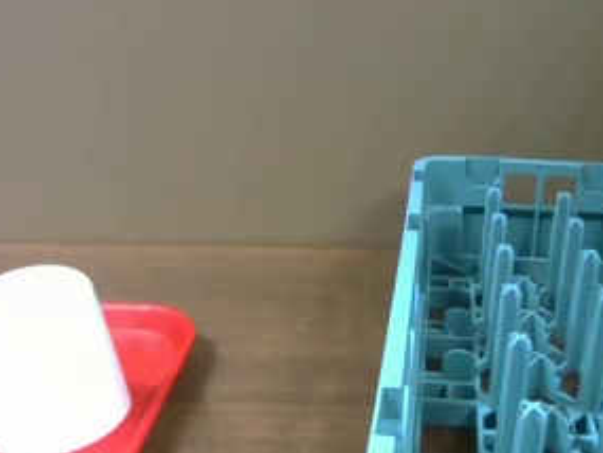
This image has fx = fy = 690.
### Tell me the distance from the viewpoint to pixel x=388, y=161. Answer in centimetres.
59.6 cm

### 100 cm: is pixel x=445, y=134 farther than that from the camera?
Nope

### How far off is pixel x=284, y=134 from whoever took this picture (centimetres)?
59.9 cm

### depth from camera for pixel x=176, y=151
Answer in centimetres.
61.6 cm

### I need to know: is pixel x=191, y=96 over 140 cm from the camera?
Nope

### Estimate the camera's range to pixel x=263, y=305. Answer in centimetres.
53.9 cm

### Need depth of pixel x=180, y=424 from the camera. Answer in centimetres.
41.4 cm

